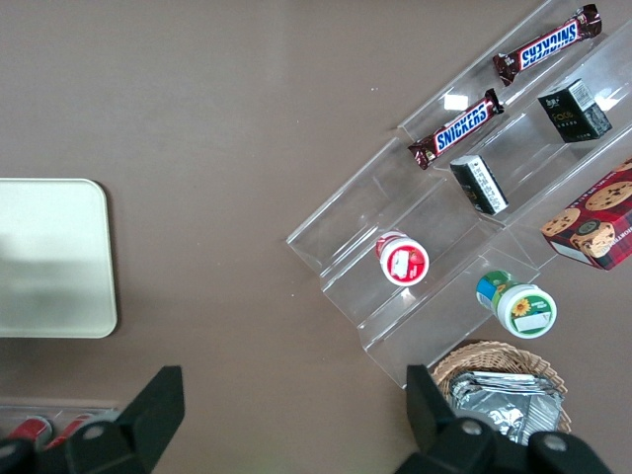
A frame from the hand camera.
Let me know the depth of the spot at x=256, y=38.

Roughly 554 mm from the viewpoint.

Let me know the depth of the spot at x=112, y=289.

Roughly 618 mm from the viewpoint.

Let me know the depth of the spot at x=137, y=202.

Roughly 598 mm from the viewpoint.

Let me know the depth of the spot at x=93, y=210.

Roughly 599 mm from the viewpoint.

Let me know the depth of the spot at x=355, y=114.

Roughly 572 mm from the viewpoint.

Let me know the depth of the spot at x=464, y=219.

Roughly 600 mm from the viewpoint.

